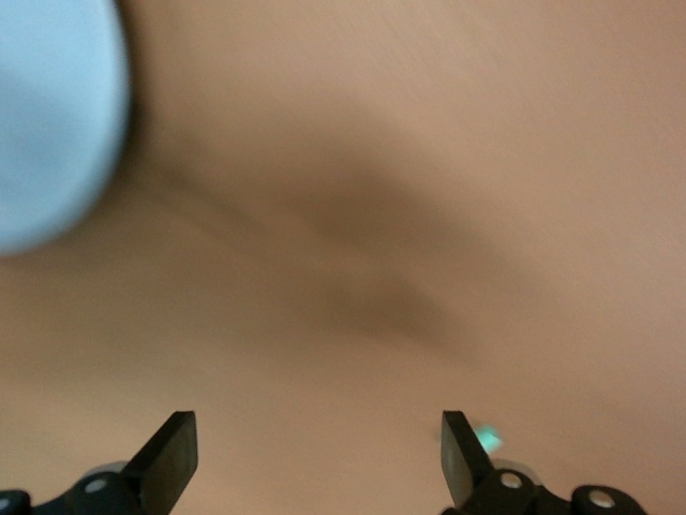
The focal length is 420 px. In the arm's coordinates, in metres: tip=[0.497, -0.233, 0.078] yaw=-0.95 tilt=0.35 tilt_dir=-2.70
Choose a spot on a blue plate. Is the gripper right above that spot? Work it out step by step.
Blue plate: at (62, 50)
Going straight down, the gripper lands at: (337, 309)
Gap right in the picture ≈ -0.122 m
Gap up in the picture ≈ 0.137 m
Picture right, in the arm's axes = (cos(yaw), sin(yaw)) = (cos(-0.95), sin(-0.95)) = (0.582, -0.813)
Picture up, in the arm's axes = (-sin(yaw), cos(yaw)) = (0.813, 0.582)
Move = gap right × picture right + gap up × picture up = -0.122 × (0.582, -0.813) + 0.137 × (0.813, 0.582) = (0.040, 0.179) m
Goal = tip + move = (0.497, -0.233) + (0.040, 0.179) = (0.537, -0.054) m
Length of the move = √(0.040² + 0.179²) = 0.183 m
Lined up (within 0.02 m)? 0.183 ≥ 0.02, so no
